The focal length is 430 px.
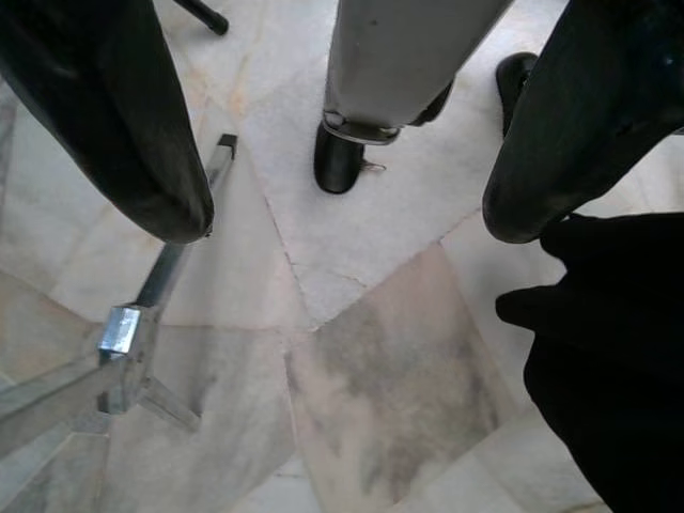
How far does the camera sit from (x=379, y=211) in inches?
24.78

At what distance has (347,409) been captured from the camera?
0.64 metres

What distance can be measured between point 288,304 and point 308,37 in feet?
1.25

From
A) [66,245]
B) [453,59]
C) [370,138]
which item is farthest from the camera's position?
[66,245]

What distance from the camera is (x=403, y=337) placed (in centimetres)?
64.0

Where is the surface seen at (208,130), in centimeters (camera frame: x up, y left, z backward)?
(18.6, 18.6, -60.0)

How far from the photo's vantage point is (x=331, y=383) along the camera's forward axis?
2.081ft

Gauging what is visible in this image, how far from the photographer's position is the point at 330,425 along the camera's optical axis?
0.64 m

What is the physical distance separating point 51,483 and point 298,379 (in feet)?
1.23

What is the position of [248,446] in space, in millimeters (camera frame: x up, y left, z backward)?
(-269, 137, -627)

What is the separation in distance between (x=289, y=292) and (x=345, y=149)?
21.7cm

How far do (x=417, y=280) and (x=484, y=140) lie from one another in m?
0.23

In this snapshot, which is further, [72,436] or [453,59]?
[72,436]

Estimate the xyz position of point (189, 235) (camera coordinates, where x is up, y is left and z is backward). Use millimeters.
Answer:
(7, 36, -102)

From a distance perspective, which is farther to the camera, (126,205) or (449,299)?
(449,299)

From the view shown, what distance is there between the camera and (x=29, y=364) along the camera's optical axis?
1.954 feet

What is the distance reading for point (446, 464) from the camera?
656 millimetres

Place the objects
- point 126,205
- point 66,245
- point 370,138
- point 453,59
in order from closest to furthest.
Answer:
point 126,205, point 453,59, point 370,138, point 66,245

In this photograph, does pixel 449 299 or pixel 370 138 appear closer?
pixel 370 138

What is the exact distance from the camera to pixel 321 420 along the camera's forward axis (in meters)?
0.64

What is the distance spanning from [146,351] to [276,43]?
473mm

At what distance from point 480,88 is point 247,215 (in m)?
0.39

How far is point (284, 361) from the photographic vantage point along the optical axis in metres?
0.63
